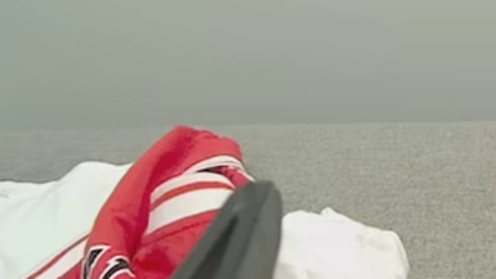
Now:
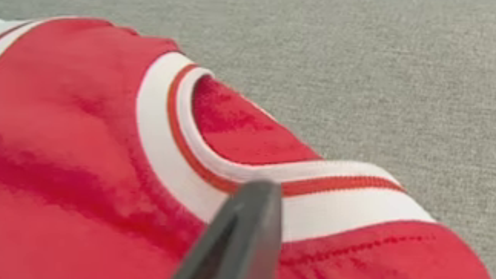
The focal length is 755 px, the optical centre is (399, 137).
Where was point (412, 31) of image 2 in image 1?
out of view
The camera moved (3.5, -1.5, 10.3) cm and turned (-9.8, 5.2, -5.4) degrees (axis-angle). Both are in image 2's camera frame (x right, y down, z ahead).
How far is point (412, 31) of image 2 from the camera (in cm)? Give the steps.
In image 1: out of view, so can't triangulate
Depth by eye: about 34.2 cm
